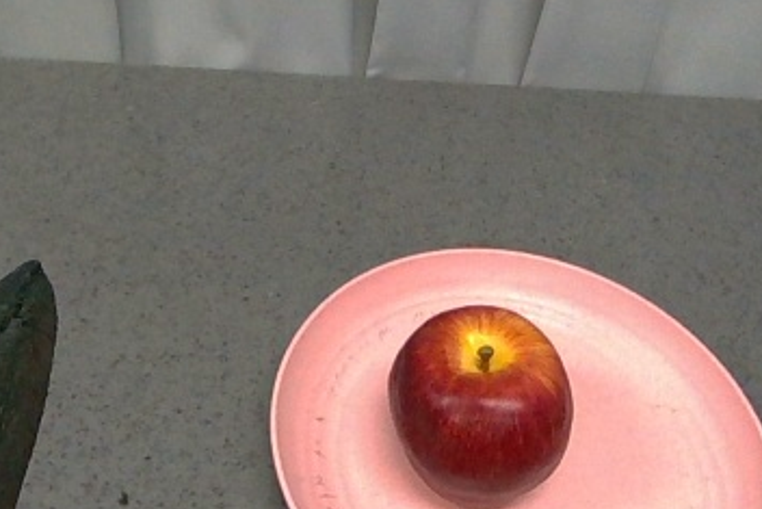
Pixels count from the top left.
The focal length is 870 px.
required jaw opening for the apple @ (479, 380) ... 74 millimetres
